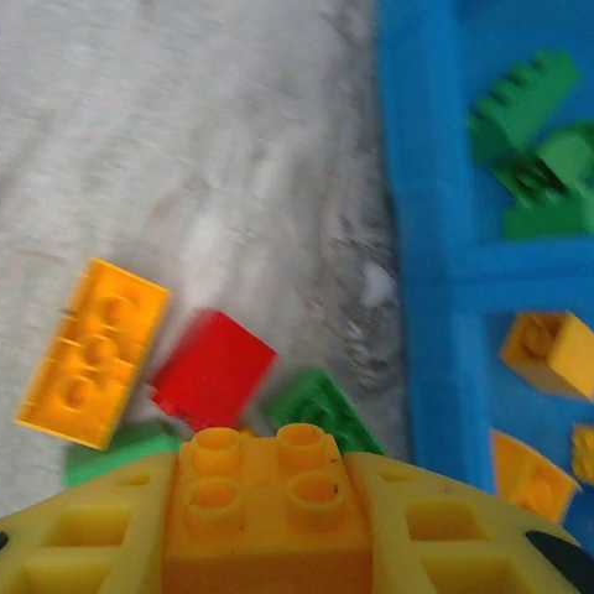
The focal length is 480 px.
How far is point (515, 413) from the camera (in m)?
0.276
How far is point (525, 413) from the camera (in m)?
0.279
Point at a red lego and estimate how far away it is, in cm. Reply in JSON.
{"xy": [207, 380], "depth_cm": 18.2}
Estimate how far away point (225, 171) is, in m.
0.217
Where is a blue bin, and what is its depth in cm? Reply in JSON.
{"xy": [469, 277], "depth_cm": 19.0}
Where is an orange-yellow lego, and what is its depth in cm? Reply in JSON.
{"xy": [76, 401], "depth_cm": 17.5}
